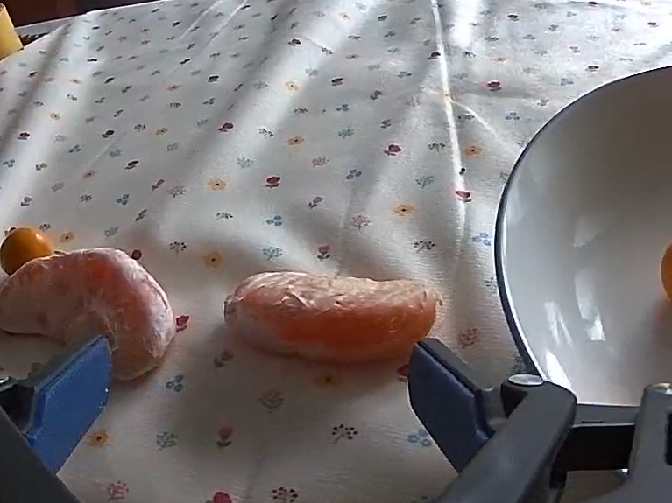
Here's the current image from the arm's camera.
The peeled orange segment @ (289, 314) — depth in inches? 8.2
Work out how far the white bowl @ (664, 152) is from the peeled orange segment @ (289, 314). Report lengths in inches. 6.2
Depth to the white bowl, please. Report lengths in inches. 8.6
